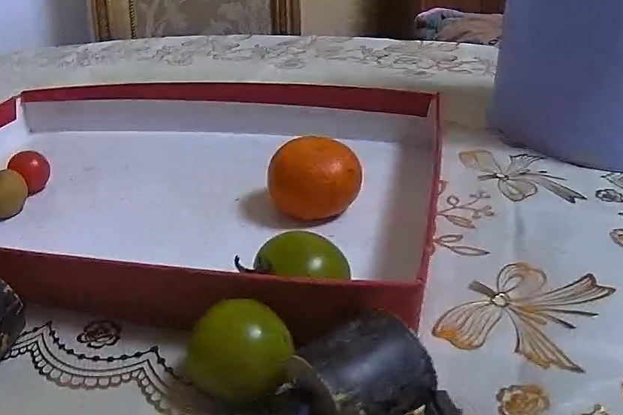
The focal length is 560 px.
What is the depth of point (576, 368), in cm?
19.0
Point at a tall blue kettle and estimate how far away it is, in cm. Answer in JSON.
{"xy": [607, 65], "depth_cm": 31.0}
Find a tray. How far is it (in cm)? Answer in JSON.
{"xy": [148, 208], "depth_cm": 27.9}
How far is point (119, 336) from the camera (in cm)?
20.1
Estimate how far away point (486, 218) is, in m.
0.277
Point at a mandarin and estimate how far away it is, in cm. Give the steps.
Pixel: (315, 174)
Endpoints: (267, 178), (361, 178)
Apparent span = 361 - 267 = 94 px
True span ≈ 4.4 cm
Depth = focal length * true span / apparent span = 560 * 4.4 / 94 = 26.2 cm
